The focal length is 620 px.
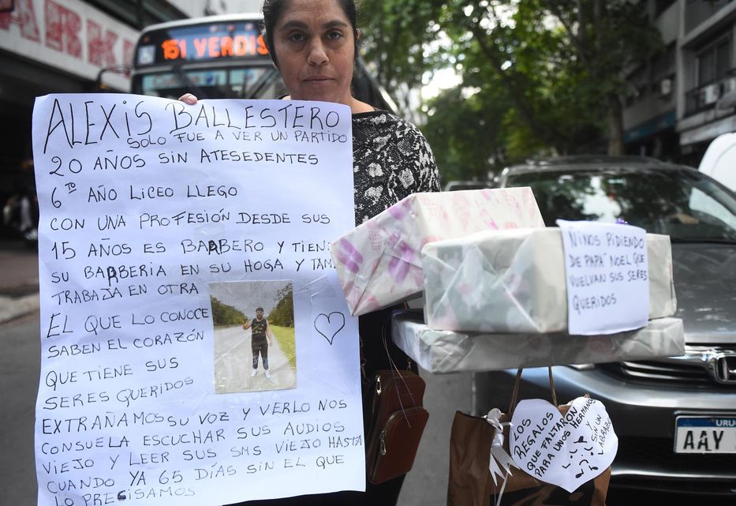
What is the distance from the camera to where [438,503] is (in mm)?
2943

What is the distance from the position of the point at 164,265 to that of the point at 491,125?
27.8 metres

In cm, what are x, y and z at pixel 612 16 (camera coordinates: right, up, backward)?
(620, 600, -1574)

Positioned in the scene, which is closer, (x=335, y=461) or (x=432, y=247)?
(x=432, y=247)

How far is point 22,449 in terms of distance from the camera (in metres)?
3.52

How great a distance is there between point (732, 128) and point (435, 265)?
592 inches

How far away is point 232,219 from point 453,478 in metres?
0.77

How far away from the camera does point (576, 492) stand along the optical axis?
140 cm

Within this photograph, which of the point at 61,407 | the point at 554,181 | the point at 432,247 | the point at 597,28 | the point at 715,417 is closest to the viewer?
the point at 432,247

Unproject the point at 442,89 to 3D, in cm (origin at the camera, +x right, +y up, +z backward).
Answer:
(355, 775, -2947)

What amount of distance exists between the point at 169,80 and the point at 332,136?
5.77 m

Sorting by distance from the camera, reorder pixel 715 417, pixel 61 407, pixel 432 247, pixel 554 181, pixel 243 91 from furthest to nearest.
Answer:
1. pixel 243 91
2. pixel 554 181
3. pixel 715 417
4. pixel 61 407
5. pixel 432 247

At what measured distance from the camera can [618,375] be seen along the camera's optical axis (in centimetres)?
271

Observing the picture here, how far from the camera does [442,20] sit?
47.7 ft

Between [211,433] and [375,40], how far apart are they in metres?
21.4

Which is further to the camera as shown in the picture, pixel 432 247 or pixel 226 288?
pixel 226 288

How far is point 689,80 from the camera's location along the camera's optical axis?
16.7 metres

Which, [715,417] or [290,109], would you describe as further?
[715,417]

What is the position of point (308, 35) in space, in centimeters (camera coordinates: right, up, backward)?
(-14, 51, -146)

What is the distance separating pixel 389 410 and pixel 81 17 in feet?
45.6

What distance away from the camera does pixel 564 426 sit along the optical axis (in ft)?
4.44

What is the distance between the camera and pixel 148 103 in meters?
1.38

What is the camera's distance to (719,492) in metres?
2.48
